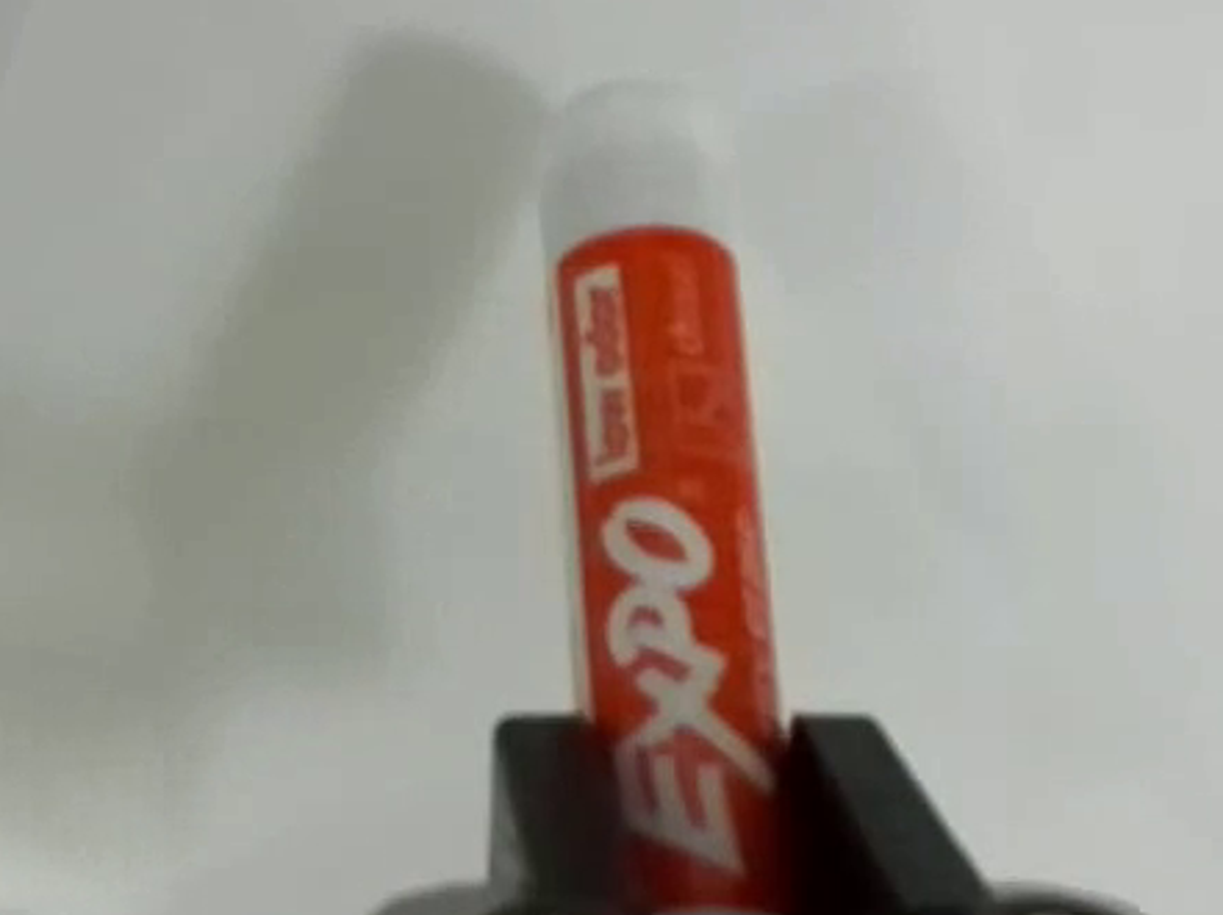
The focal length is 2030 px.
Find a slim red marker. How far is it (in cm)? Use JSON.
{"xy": [661, 481], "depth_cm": 17.5}
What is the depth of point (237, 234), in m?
0.220
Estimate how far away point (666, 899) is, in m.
0.158
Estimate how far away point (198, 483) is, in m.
0.226
